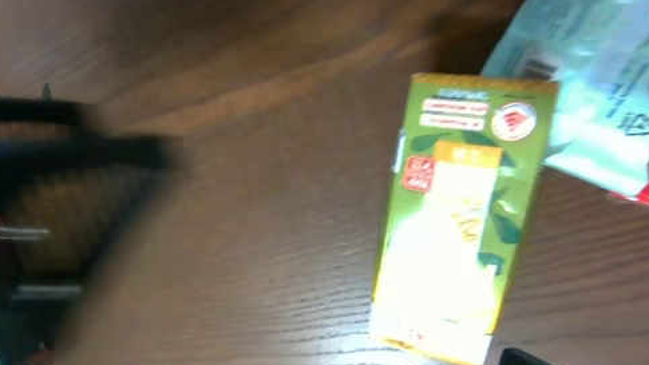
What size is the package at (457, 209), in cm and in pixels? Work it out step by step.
Physical span: about 12.7 cm
Opposite edges: (425, 353), (487, 79)
Apparent span = sqrt((487 - 425)^2 + (353 - 79)^2) = 281 px
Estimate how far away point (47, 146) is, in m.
0.13
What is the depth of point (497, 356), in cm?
23.5
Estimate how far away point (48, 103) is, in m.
0.20
